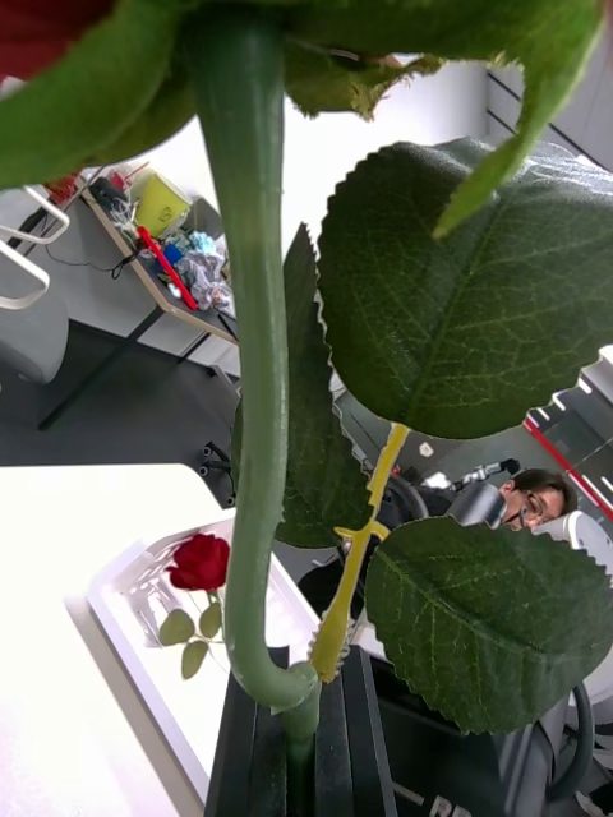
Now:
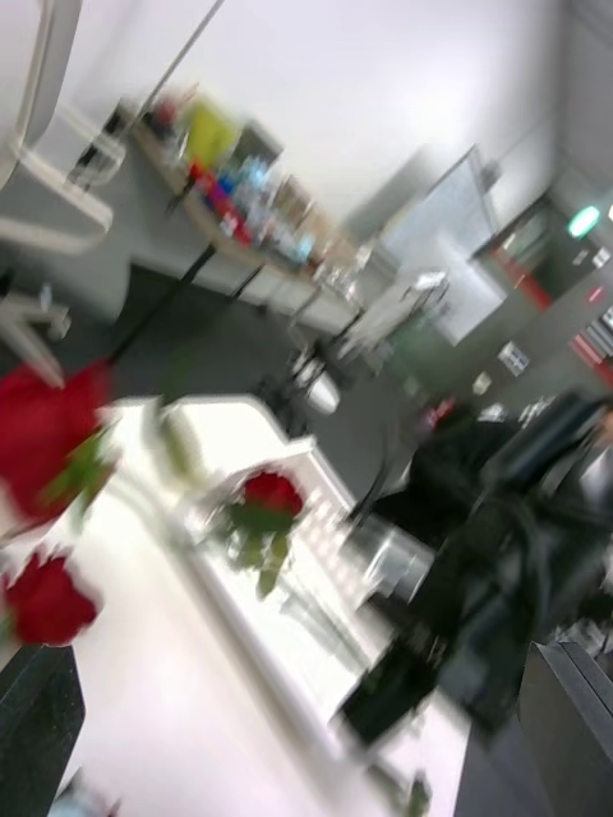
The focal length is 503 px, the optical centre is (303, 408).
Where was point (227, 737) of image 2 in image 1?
out of view
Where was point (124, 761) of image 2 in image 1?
out of view
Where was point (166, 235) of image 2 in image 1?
[114, 296]
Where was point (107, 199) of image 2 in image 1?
[54, 259]
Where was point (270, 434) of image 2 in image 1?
[206, 497]
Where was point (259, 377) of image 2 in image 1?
[205, 439]
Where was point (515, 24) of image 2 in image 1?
[445, 125]
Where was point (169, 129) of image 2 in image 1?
[120, 196]
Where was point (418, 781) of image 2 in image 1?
out of view
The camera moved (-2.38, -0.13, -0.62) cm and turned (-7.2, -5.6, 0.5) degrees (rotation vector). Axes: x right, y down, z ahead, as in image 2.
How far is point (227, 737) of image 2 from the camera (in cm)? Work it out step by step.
In image 1: out of view, so can't triangulate
Estimated depth ≈ 50.4 cm
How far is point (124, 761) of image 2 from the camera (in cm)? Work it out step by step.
In image 1: out of view, so can't triangulate
Estimated depth ≈ 41.7 cm
